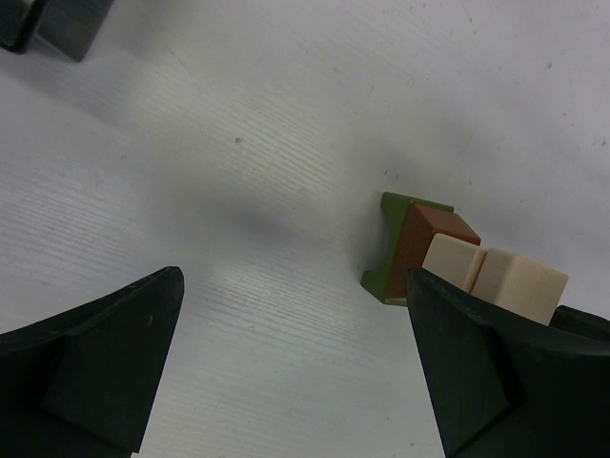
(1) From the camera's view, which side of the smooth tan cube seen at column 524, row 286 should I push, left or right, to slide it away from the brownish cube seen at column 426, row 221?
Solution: left
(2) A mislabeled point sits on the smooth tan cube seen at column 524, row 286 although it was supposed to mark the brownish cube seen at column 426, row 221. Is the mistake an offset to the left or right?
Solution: right
